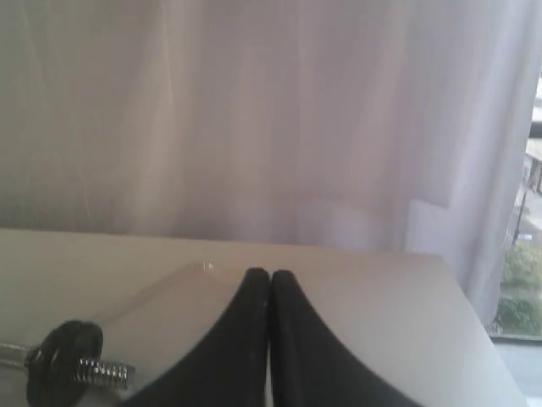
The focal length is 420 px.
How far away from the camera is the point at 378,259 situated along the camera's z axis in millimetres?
801

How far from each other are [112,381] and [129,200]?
42.7 cm

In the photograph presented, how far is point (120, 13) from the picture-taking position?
0.71 m

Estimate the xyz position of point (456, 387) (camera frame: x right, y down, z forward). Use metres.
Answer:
(0.225, 0.246, 0.510)

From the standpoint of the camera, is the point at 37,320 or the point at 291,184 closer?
the point at 37,320

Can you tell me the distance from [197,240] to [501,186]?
1.943ft

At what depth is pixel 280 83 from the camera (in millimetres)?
740

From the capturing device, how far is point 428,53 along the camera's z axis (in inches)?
27.75

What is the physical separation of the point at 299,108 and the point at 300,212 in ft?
0.68

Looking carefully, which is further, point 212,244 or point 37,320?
point 212,244

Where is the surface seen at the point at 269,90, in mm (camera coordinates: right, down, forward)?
(0, -167, 746)

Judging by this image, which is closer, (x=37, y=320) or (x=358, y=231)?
(x=37, y=320)

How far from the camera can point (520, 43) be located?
692 mm

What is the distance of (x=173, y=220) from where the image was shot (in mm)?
859

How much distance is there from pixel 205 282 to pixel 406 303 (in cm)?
33.1

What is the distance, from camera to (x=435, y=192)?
79.0 cm

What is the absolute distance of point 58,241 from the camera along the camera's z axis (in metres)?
0.85

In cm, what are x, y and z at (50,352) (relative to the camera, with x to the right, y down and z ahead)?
(-23.1, 17.7, 44.4)

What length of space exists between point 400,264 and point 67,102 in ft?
2.27

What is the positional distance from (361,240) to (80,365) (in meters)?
0.55

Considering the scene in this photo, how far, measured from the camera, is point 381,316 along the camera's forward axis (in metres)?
0.64
